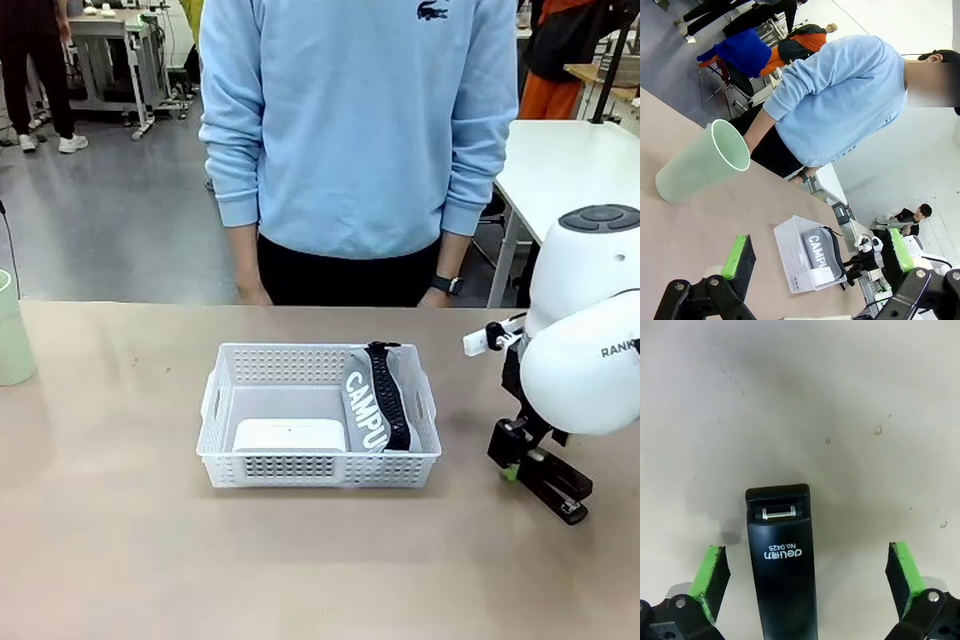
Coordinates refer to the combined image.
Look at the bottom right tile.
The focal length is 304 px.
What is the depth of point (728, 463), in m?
0.136
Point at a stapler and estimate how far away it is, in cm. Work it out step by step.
Location: (781, 570)
Opposite edges: (753, 570), (813, 565)
Size in pixels = √((813 - 753)² + (570 - 565)²) = 60 px
Physical size ≈ 2.4 cm
Distance = focal length × physical size / size in pixels = 304 × 2.4 / 60 = 12.2 cm
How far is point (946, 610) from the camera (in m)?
0.093
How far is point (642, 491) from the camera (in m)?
0.144
